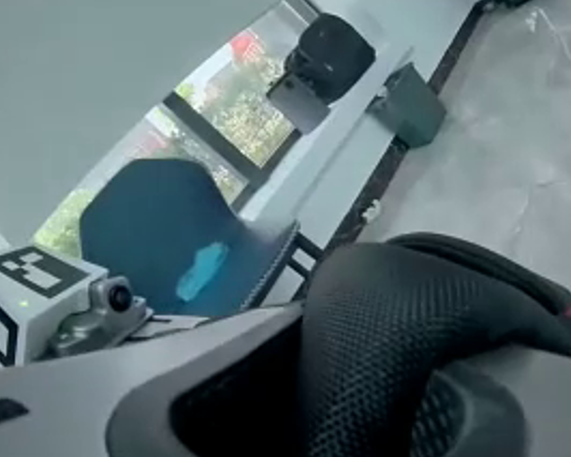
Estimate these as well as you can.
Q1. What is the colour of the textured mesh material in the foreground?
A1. Black

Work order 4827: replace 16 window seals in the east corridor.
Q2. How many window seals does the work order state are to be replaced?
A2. 16 window seals

Q3. depth of the blue chair at (157, 228)
Round it. Tell me briefly.
A3. 102 centimeters, roughly.

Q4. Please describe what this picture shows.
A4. The picture shows a tilted indoor view with black mesh material in the foreground, a dark blue chair with a light blue item against it, a small camera-like device beside a black-and-white marker, and windows with greenery outside.

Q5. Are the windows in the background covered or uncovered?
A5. Uncovered

